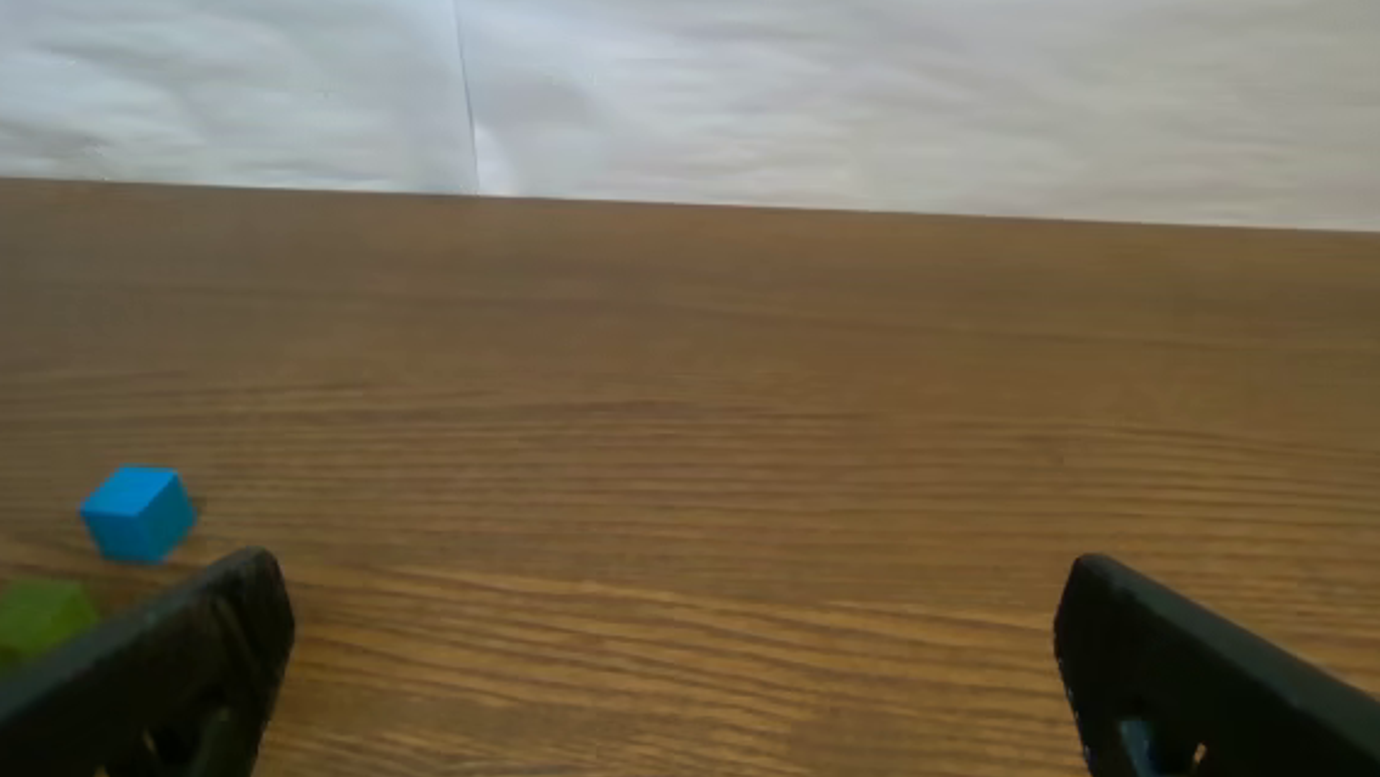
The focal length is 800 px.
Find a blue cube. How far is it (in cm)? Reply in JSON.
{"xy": [135, 515], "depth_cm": 31.5}
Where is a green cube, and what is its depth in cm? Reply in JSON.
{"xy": [30, 619], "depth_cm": 26.6}
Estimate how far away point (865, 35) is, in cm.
55.6
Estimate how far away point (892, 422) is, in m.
0.403
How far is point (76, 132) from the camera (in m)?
0.672
